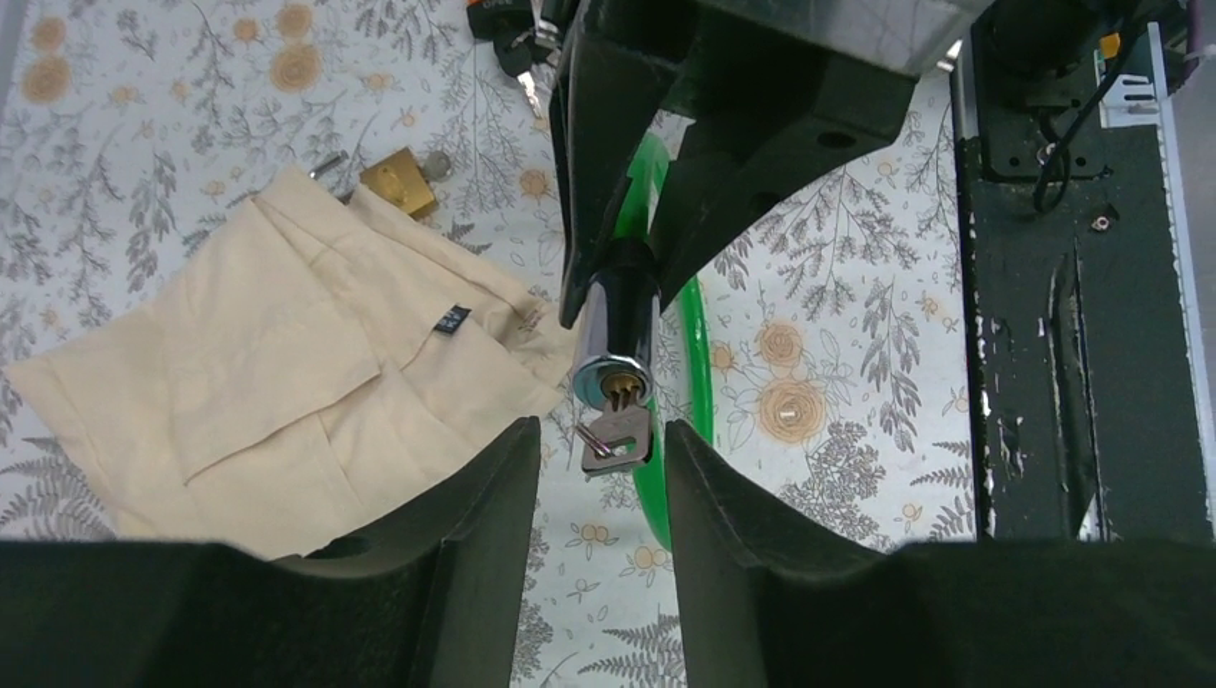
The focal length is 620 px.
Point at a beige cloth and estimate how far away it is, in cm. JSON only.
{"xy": [267, 404], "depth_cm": 34.3}
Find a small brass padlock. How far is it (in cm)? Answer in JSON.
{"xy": [390, 178], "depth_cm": 41.7}
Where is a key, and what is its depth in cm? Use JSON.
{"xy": [512, 50], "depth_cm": 42.1}
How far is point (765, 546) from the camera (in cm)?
7.4
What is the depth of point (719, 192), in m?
0.158
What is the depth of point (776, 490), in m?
0.376
